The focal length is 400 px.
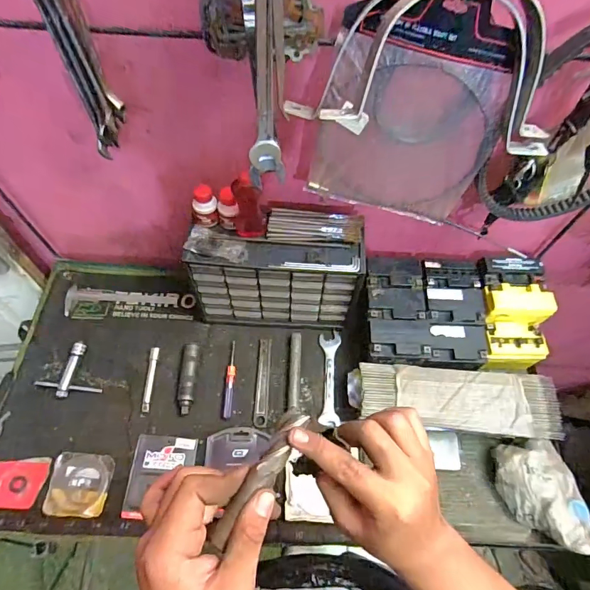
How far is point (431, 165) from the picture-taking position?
52.7 centimetres

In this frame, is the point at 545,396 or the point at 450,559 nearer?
the point at 450,559

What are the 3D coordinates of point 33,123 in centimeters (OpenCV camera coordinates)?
(-39.4, -25.7, 61.3)

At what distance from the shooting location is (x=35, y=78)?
56.5cm

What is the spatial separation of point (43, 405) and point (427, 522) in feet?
2.261

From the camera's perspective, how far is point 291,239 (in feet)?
2.172

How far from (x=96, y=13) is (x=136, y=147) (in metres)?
0.187

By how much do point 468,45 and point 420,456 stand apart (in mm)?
407

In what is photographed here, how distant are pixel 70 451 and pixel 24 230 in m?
0.430

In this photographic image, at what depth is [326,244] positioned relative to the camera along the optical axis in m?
0.664

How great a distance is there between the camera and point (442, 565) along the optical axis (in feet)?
1.010

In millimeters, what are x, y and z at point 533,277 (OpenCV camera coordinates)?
(457, -32, 758)

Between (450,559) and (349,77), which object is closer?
(450,559)

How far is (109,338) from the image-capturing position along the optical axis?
78.3 cm

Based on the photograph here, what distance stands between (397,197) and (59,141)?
0.528 meters

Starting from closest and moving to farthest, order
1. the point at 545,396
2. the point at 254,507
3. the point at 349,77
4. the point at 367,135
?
the point at 254,507
the point at 349,77
the point at 367,135
the point at 545,396

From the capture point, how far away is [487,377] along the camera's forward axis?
0.696 m

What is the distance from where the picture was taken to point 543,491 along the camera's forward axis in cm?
61.2

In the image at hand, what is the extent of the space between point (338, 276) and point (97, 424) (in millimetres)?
496

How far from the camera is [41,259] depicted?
2.738 ft

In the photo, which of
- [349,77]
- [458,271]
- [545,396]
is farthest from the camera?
[458,271]

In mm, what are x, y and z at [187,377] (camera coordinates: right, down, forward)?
(-200, 155, 736)
